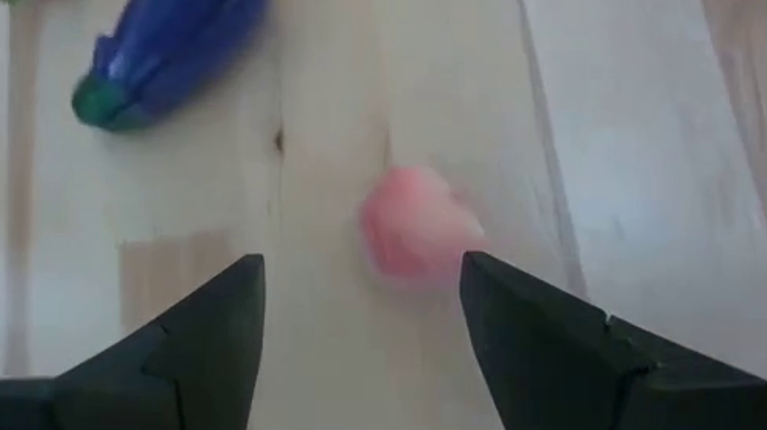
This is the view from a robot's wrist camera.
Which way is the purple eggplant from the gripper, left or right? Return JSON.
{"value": "left"}
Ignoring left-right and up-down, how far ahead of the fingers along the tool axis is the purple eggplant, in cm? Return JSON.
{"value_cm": 5.3}
